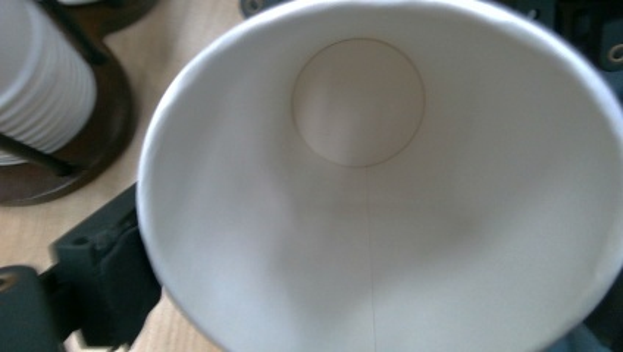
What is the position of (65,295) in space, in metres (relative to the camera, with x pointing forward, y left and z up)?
(0.048, 0.037, -0.018)

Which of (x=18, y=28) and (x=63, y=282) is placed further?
(x=18, y=28)

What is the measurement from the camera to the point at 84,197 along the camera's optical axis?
0.170m

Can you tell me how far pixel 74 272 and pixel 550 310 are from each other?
7.7 centimetres

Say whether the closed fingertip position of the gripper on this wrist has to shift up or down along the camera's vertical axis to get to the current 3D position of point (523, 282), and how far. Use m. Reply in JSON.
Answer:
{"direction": "down", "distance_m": 0.018}

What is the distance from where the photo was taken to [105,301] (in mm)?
49

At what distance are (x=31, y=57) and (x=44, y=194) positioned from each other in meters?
0.069

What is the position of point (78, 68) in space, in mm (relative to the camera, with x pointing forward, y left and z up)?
(156, 115, 54)

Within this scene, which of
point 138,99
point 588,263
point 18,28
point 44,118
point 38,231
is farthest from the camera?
point 138,99

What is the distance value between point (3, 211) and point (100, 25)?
0.373 ft

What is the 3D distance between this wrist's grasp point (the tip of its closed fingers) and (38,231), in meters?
0.161

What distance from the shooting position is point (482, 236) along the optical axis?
2.72 inches

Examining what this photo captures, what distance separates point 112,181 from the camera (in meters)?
0.175

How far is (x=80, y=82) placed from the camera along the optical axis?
15.7cm

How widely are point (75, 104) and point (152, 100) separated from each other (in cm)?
4.0

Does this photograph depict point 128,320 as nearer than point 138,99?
Yes

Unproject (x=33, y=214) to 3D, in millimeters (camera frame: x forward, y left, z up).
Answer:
(164, 144, -20)

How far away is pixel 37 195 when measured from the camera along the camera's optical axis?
15.8 centimetres

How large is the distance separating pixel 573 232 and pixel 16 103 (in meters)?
0.182

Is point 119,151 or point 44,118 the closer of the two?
point 44,118

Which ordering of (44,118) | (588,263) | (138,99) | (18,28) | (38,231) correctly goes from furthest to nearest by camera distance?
(138,99), (38,231), (44,118), (18,28), (588,263)

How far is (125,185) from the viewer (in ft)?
0.575

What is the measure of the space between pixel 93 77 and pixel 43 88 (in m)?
0.043

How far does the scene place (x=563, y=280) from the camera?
0.052m

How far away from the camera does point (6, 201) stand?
0.155 metres

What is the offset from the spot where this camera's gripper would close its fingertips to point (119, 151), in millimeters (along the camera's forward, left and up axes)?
(67, 118, 16)

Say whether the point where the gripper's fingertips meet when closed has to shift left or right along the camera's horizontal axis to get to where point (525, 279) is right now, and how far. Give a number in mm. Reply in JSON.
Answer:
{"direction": "right", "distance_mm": 29}
